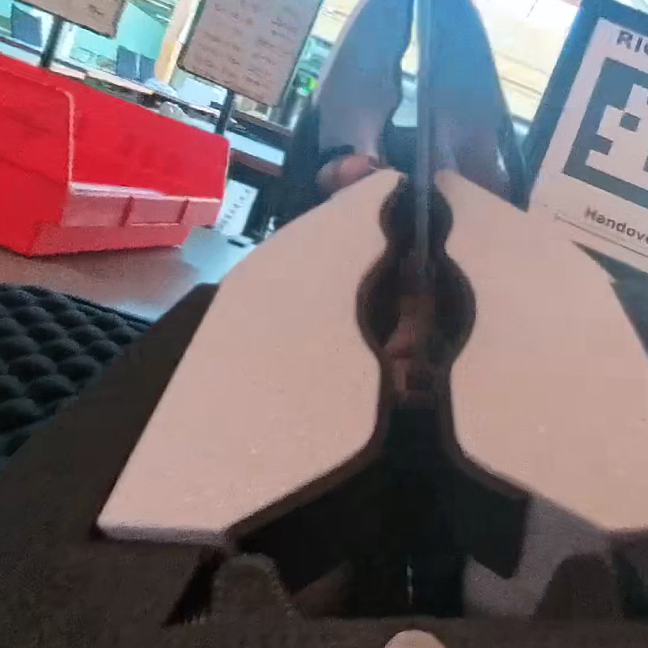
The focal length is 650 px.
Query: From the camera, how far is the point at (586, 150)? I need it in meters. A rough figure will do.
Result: 0.61 m
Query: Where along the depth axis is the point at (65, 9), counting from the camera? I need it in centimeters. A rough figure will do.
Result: 144 cm
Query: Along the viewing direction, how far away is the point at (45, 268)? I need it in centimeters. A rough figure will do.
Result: 42 cm
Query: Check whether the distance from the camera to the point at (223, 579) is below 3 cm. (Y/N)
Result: N
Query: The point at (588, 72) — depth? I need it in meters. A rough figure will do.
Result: 0.62 m
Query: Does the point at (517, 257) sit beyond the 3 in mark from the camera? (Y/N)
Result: Y
